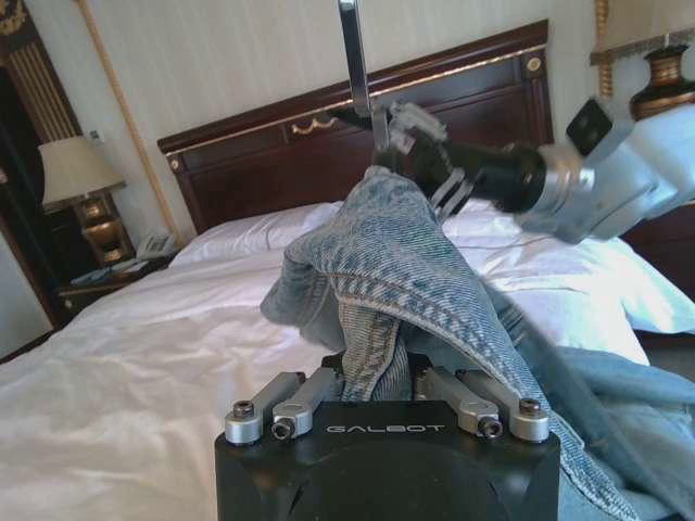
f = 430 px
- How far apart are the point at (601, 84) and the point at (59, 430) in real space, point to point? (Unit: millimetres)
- That's roughly 2087 millimetres.
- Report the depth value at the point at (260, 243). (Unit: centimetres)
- The point at (260, 243) sits about 193.9 centimetres away.
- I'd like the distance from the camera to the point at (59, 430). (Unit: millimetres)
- About 881 millimetres.
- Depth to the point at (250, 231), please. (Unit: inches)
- That's 78.8 inches.
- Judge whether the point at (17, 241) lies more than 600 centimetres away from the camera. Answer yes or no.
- no
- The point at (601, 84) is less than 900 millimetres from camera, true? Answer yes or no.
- no
